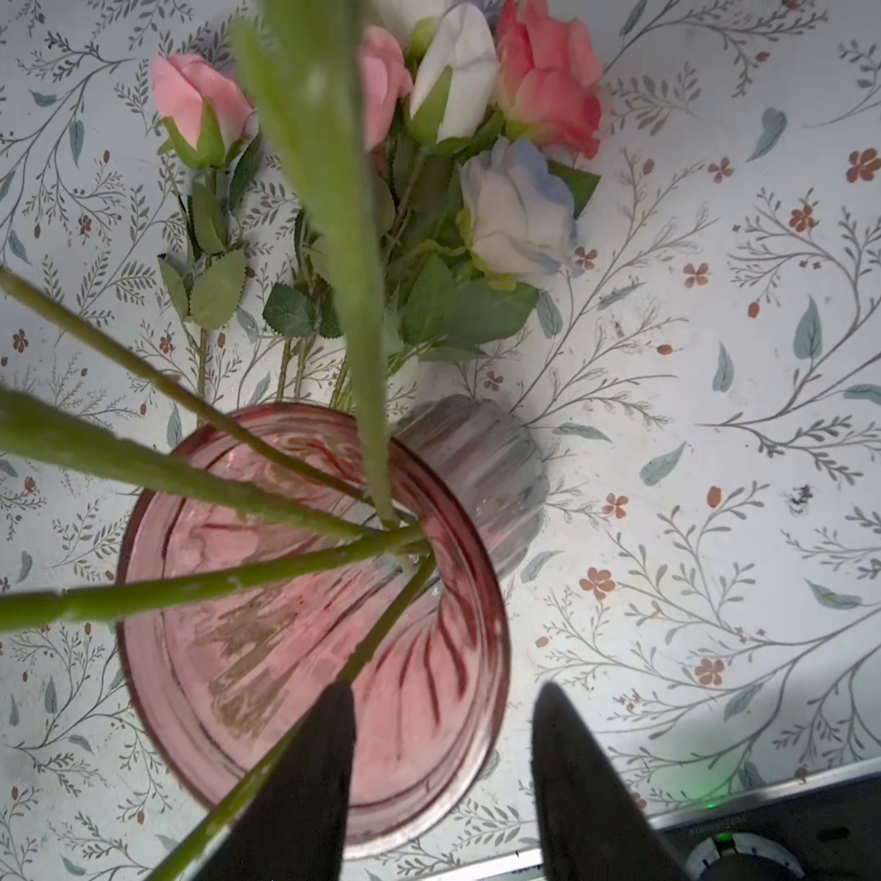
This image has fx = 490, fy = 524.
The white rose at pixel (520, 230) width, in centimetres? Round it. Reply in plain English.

The width across the white rose at pixel (520, 230) works out to 5 centimeters.

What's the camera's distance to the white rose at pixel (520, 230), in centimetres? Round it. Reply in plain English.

Relative to the camera, the white rose at pixel (520, 230) sits at a depth of 25 centimeters.

